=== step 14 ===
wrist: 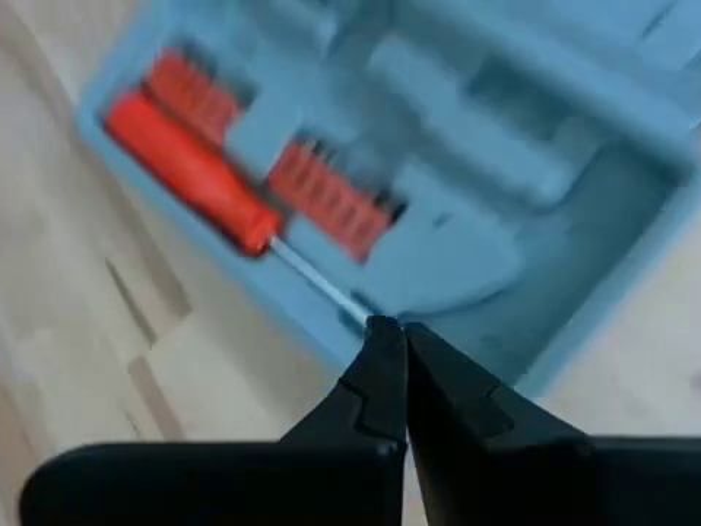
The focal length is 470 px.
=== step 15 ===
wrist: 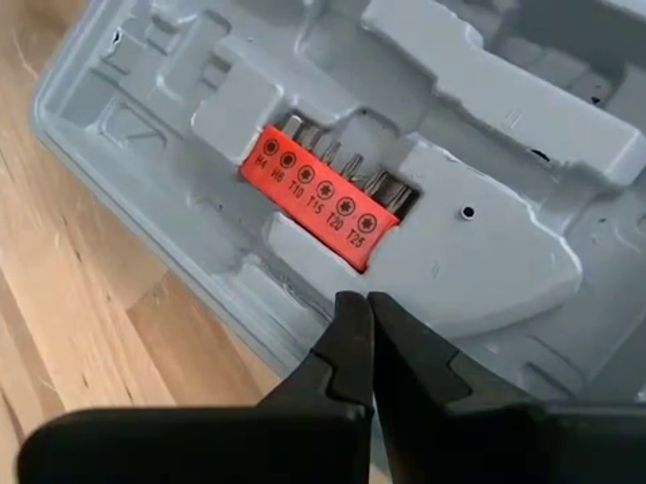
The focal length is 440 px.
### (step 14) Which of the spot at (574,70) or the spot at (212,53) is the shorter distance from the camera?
the spot at (574,70)

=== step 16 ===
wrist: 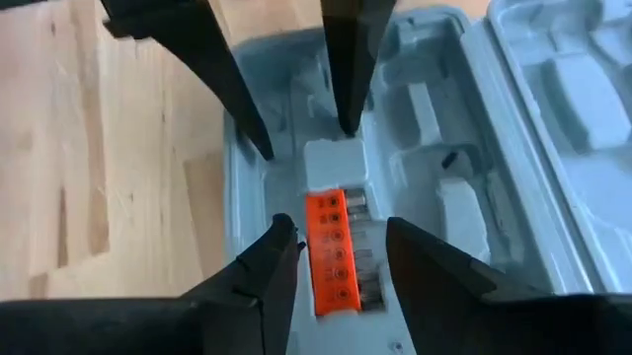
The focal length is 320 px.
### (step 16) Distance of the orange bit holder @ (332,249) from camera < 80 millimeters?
no

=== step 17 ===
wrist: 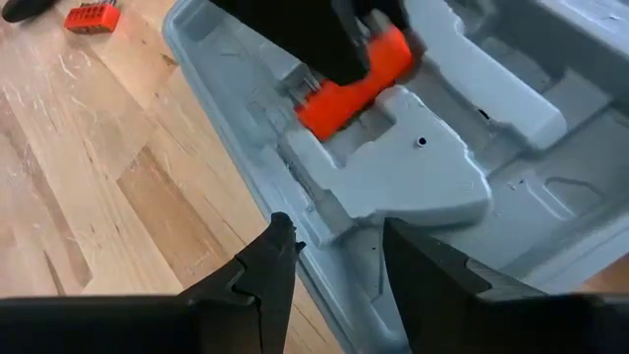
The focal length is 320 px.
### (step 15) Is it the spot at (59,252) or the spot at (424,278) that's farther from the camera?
the spot at (59,252)

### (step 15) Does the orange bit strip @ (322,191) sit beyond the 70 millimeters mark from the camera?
yes

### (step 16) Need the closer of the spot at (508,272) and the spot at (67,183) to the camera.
the spot at (508,272)

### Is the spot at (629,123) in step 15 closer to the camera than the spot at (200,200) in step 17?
yes

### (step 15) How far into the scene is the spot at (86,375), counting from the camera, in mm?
161 millimeters

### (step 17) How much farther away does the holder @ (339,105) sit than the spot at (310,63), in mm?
23 millimeters

